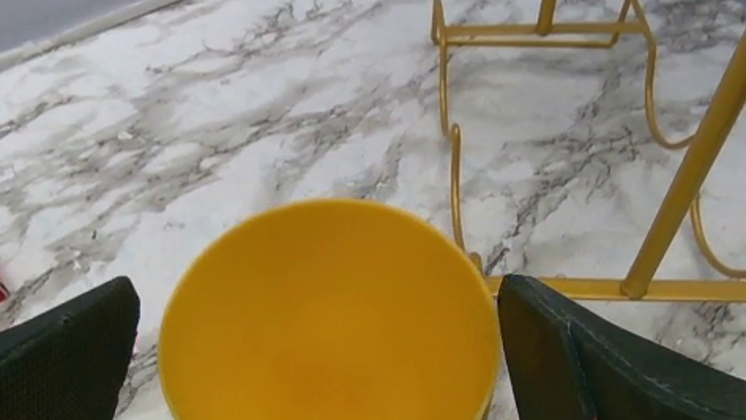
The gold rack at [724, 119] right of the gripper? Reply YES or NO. YES
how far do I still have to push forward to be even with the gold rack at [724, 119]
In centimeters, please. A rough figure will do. 8 cm
